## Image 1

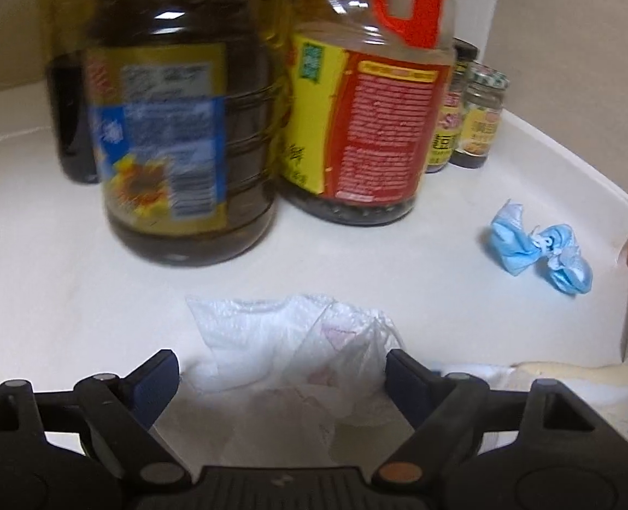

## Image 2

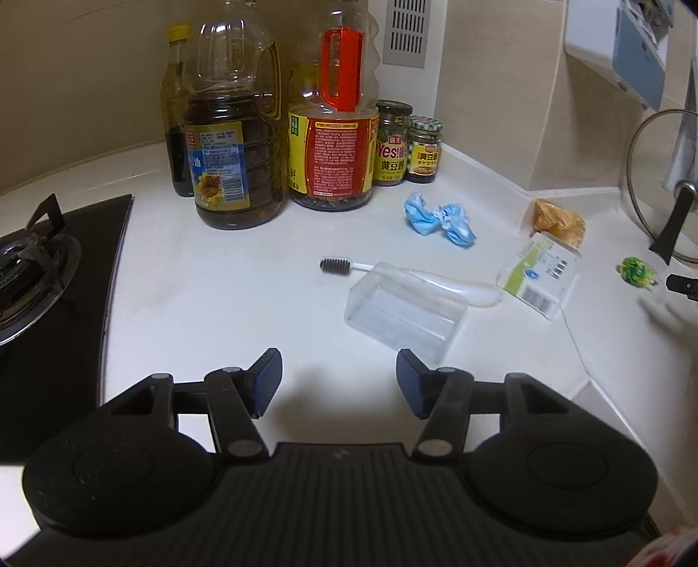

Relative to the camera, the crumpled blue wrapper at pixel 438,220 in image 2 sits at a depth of fourteen inches.
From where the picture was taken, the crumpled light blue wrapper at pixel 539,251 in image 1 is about ten inches away.
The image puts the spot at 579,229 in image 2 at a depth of fourteen inches.
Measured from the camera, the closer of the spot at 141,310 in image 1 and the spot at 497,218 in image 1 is the spot at 141,310 in image 1.
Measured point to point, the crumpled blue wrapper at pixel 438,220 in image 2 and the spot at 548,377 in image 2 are eight inches apart.
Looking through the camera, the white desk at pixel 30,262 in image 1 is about eight inches away.
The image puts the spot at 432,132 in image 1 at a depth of ten inches.
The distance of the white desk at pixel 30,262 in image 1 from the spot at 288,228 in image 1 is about seven inches.
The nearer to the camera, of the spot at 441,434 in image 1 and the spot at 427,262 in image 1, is the spot at 441,434 in image 1.
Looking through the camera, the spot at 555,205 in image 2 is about fourteen inches away.
